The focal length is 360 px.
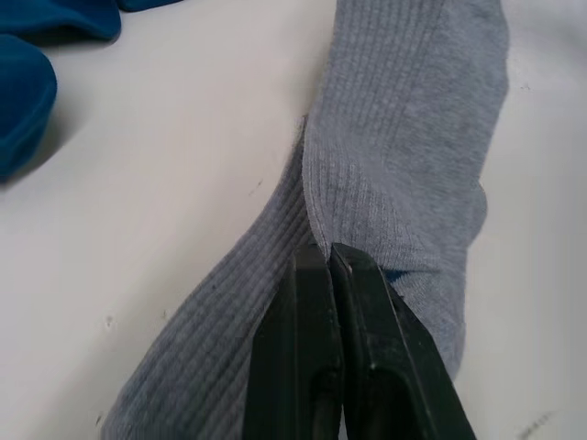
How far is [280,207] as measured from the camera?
0.409ft

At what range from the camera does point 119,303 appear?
0.118m

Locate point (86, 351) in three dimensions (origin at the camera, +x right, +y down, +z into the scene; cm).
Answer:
(-6.2, 4.1, 10.8)

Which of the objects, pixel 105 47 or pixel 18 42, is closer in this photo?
pixel 18 42

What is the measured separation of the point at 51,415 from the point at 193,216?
0.245 ft

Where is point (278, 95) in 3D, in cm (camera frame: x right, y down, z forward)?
(-0.7, -6.4, 19.2)

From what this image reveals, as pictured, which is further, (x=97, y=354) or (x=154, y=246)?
(x=154, y=246)

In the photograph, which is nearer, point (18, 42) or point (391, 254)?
point (391, 254)

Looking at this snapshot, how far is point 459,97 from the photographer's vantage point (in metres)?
0.132

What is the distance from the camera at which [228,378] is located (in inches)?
3.39

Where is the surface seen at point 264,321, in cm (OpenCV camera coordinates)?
(-0.5, 1.9, 6.7)

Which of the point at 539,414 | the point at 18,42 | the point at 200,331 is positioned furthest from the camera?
the point at 18,42

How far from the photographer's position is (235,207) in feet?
0.463

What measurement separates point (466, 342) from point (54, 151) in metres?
0.180

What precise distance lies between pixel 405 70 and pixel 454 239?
61 mm

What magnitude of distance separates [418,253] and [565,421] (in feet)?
0.262

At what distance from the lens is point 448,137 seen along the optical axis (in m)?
0.132

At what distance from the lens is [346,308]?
69mm

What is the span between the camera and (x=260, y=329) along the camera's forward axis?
6.6 cm

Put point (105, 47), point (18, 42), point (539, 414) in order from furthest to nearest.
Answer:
1. point (105, 47)
2. point (18, 42)
3. point (539, 414)

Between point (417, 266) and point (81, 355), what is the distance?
104mm

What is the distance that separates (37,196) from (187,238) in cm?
6.6

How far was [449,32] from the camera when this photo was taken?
0.418 feet
